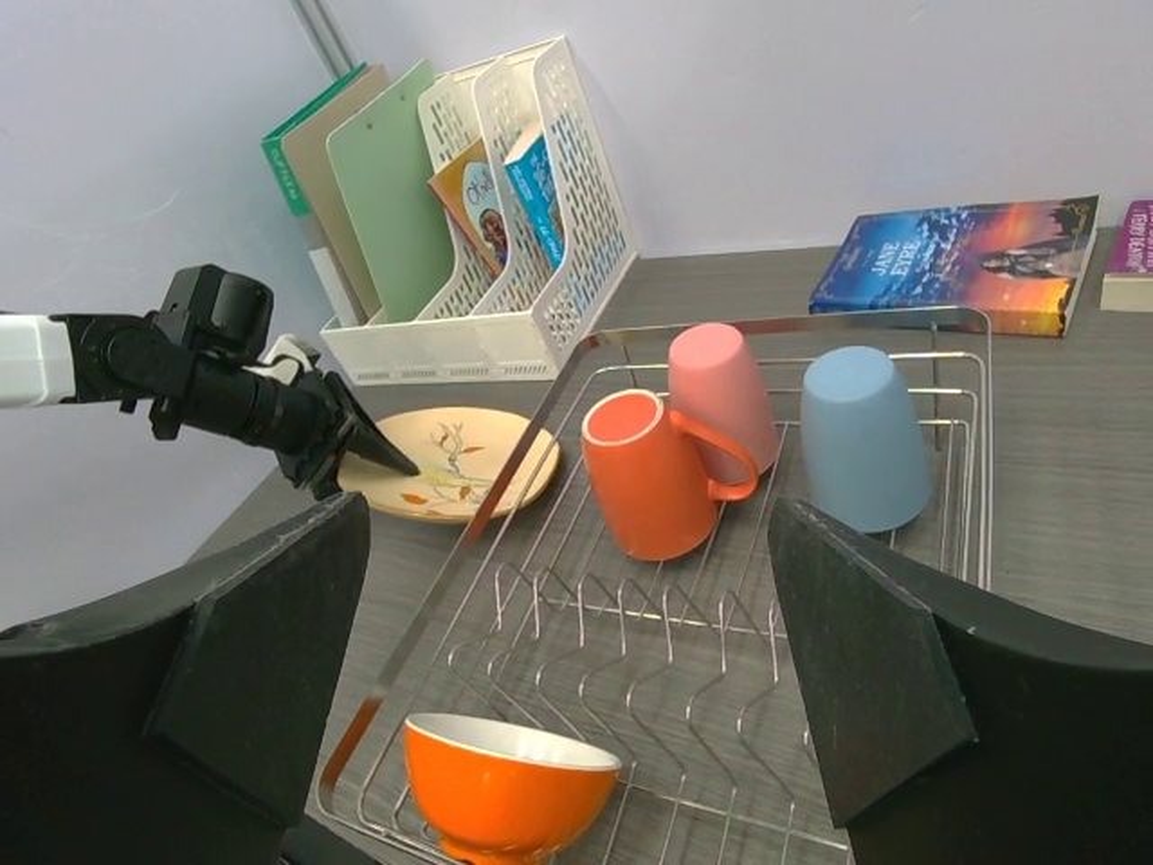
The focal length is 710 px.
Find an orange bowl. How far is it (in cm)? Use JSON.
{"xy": [510, 784], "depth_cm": 31.8}
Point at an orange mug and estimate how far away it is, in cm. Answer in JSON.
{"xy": [649, 473], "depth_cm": 45.8}
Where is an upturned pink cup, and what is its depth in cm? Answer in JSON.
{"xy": [721, 388], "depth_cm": 48.2}
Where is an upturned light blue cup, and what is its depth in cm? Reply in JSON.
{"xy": [865, 437], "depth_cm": 41.1}
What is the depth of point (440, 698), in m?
0.516
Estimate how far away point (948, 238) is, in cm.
65.4
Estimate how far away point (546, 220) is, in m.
0.766
